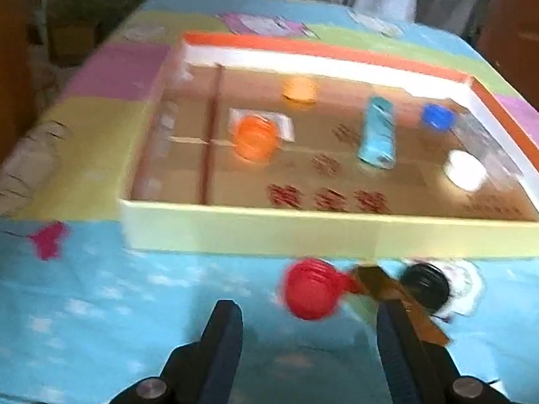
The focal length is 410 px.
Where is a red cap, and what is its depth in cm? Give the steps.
Position in the image: (315, 287)
Endpoints: (289, 268), (336, 307)
Size in the image = sqrt((336 - 289)^2 + (307 - 268)^2) = 61 px
True size ≈ 2.8 cm
Depth = focal length * true size / size in the image = 410 * 2.8 / 61 = 18.8 cm
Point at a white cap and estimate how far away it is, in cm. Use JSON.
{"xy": [466, 171], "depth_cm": 27.9}
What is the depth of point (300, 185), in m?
0.247
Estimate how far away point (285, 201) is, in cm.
23.6
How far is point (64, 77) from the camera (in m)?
1.479
